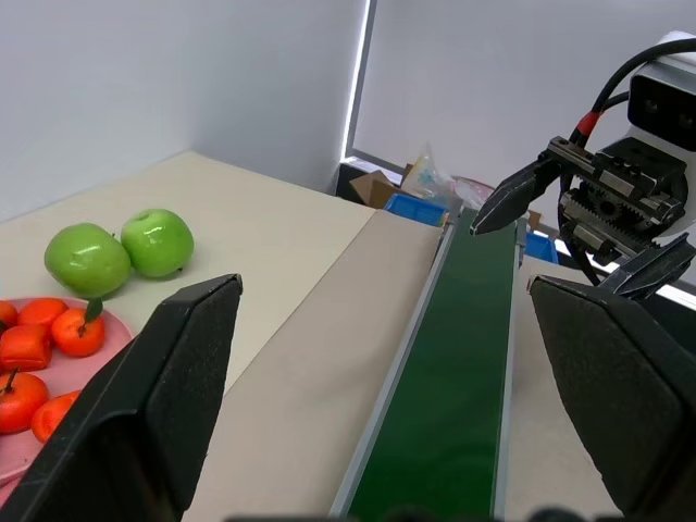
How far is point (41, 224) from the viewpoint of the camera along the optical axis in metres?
0.525

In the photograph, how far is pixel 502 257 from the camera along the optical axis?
1.624 feet

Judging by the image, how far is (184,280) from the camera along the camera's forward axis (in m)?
0.483

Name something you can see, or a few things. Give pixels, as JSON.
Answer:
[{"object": "pink plate", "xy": [27, 457]}]

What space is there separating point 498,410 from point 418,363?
65 millimetres

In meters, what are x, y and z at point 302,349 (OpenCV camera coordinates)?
(-0.043, 0.086, 0.423)

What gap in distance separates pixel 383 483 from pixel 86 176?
583 mm

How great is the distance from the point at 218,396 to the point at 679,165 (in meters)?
0.249

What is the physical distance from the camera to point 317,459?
327 millimetres

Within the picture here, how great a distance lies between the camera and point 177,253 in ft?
1.513

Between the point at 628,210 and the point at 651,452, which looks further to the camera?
the point at 628,210

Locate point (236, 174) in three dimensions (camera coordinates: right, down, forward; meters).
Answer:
(-0.193, -0.155, 0.754)

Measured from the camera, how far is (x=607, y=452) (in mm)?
73

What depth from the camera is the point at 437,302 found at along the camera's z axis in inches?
15.61

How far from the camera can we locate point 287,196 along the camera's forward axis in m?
0.708

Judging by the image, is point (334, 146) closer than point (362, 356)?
No

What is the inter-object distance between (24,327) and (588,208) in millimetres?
420

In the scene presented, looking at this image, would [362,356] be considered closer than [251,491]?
No
